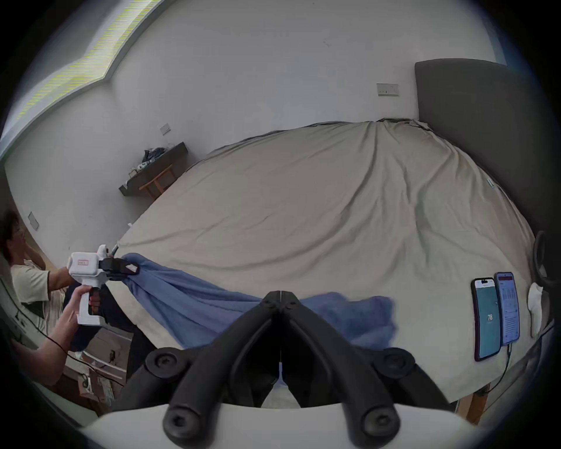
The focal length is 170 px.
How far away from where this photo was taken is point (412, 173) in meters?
0.423

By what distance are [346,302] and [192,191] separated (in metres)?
0.887

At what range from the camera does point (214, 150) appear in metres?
1.522

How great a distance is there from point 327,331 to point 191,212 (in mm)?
704

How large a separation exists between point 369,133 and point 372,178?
54.0cm

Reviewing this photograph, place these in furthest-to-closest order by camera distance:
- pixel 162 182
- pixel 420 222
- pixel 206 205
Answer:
pixel 162 182, pixel 206 205, pixel 420 222

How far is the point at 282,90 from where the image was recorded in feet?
3.301

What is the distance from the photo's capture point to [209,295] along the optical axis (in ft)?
0.974

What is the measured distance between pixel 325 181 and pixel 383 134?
23.73 inches

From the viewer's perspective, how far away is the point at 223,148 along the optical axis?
1403 mm

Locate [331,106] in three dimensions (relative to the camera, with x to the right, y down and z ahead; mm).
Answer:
(386, -903, 1017)

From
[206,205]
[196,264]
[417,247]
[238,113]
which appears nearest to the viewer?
[417,247]

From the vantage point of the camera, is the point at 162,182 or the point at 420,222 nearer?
the point at 420,222

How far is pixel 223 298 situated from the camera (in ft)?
0.956

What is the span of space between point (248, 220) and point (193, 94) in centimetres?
153.2

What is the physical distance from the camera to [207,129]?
4.483 ft

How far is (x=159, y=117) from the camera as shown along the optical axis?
1285mm

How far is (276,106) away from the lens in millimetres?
1116

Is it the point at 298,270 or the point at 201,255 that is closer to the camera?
the point at 298,270

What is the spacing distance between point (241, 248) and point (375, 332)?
0.338 m

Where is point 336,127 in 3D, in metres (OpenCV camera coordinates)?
(0.386, -0.668, 0.977)

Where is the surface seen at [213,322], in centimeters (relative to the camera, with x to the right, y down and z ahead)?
(-12.0, 17.5, 25.0)

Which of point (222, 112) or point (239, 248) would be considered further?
point (222, 112)
